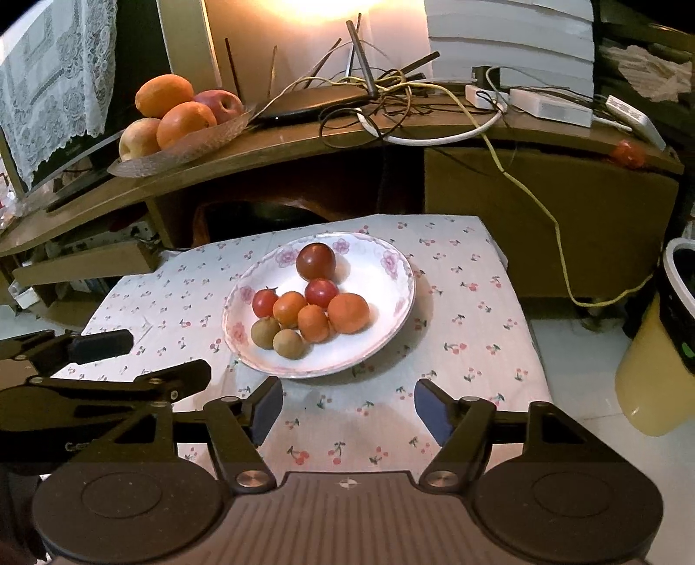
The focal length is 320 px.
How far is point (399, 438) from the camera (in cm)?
21.4
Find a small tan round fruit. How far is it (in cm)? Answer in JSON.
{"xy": [288, 344], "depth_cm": 26.5}
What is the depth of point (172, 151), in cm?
32.1
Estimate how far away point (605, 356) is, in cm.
50.1
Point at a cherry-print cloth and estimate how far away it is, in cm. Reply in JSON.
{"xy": [464, 336], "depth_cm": 26.4}
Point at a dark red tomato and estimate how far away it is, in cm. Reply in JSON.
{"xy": [319, 291], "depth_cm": 28.9}
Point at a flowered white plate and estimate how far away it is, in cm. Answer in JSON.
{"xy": [372, 269], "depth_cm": 32.6}
